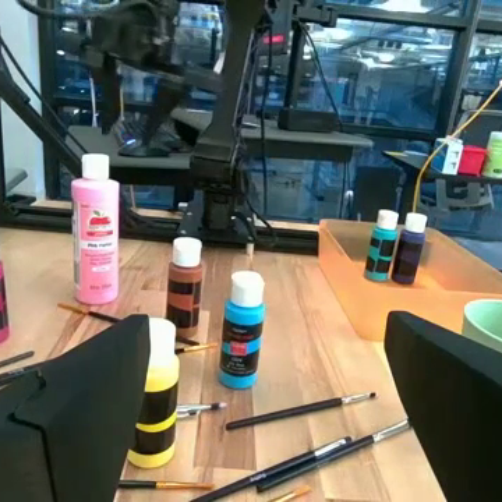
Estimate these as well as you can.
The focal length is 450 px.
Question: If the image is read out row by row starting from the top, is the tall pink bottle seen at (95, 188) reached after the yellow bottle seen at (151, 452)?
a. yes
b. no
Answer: b. no

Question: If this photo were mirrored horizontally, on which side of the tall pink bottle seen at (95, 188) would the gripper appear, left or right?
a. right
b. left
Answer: b. left

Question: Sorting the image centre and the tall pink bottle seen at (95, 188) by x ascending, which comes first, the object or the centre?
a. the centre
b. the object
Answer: b. the object

